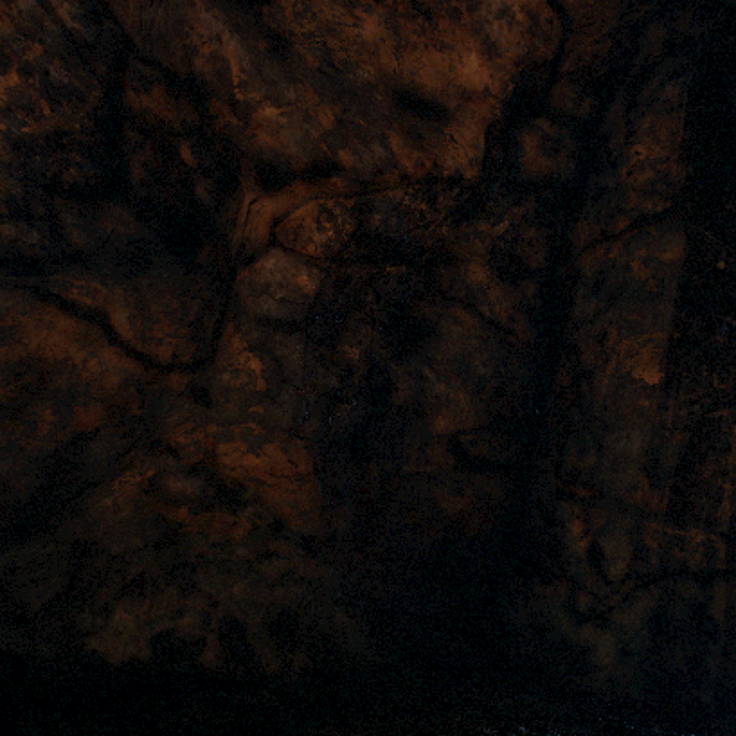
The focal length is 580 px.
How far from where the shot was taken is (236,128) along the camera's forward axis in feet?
11.7

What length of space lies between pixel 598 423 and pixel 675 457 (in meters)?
0.51

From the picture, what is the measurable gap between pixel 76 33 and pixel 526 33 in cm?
278

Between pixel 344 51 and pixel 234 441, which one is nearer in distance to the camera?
pixel 234 441

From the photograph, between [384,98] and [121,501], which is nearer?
[121,501]

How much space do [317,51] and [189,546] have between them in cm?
298

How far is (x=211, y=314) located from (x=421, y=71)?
2.12 metres

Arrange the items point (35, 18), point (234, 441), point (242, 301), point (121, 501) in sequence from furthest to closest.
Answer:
point (35, 18) → point (242, 301) → point (234, 441) → point (121, 501)

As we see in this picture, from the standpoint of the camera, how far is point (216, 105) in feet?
11.5

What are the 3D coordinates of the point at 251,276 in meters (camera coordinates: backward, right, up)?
(-3.39, -0.64, 0.51)

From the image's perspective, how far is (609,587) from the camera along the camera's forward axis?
3.29 meters

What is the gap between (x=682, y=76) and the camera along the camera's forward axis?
3.80m

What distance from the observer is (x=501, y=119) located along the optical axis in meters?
4.03

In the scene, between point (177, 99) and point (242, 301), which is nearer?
point (242, 301)

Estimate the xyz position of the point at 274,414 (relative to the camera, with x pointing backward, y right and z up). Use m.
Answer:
(-3.32, -0.51, -0.27)

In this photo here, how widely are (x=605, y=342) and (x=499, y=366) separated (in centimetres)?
90

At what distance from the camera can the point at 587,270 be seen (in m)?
4.01

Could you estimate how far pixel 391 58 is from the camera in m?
3.88

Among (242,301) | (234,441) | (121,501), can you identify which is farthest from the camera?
(242,301)

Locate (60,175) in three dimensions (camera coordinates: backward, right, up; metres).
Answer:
(-4.17, -2.03, 1.28)

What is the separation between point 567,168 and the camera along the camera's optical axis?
438 cm

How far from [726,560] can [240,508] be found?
2.88 metres

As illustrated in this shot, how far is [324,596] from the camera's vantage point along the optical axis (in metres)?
3.05
